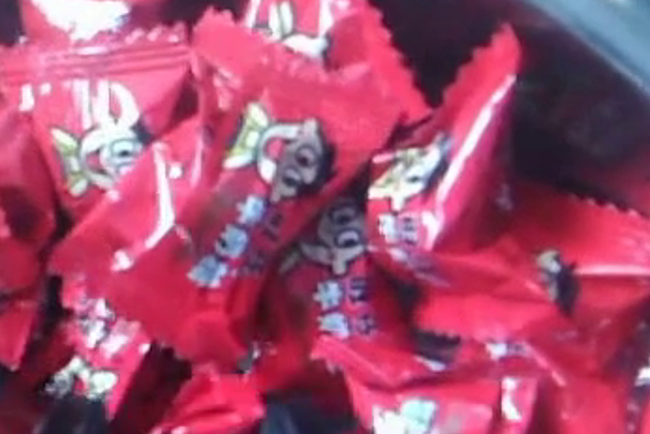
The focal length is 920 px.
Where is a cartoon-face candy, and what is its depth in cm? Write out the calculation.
Pixel: (290, 155)
Endpoints: (236, 135), (329, 175)
Size in pixels = sqrt((329 - 236)^2 + (175 - 135)^2) = 101 px
Real size ≈ 1.4 cm
Distance = focal length * real size / size in pixels = 920 * 1.4 / 101 = 12.8 cm
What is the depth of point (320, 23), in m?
0.122
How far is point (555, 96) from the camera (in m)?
0.111
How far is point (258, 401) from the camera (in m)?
0.127
